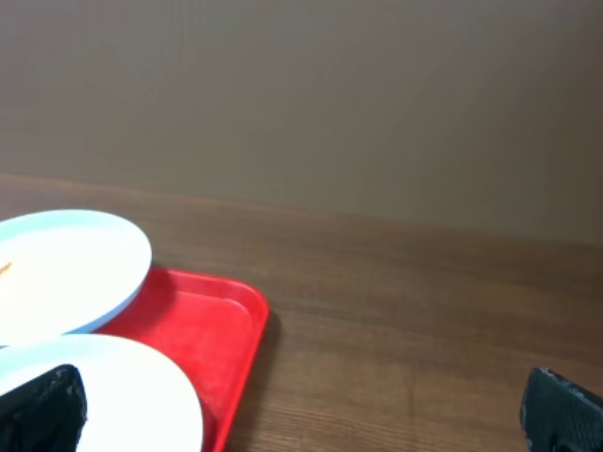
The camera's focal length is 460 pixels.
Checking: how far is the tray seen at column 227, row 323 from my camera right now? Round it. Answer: 0.39 meters
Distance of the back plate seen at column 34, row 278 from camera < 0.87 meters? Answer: yes
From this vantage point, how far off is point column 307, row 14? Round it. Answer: 0.52 meters
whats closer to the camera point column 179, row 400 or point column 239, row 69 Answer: point column 179, row 400
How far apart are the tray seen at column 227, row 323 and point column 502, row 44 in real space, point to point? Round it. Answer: 0.42 meters
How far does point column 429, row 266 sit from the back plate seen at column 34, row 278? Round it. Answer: 0.40 meters
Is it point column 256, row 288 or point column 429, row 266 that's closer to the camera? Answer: point column 256, row 288
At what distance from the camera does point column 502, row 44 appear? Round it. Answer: 0.51 meters
